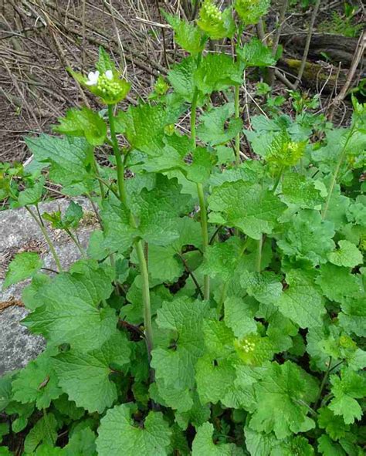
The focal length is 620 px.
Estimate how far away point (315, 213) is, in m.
0.89
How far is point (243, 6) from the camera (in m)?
0.83
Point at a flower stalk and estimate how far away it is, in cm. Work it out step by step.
Position in the image: (136, 244)
Edge pixels: (108, 105), (150, 359)
Size in the image = √((150 - 108)² + (359 - 105)²) = 257 px
True size ≈ 33.0 cm
Distance = focal length × true size / size in the image = 620 × 33.0 / 257 = 79.6 cm
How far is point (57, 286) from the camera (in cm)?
79.1
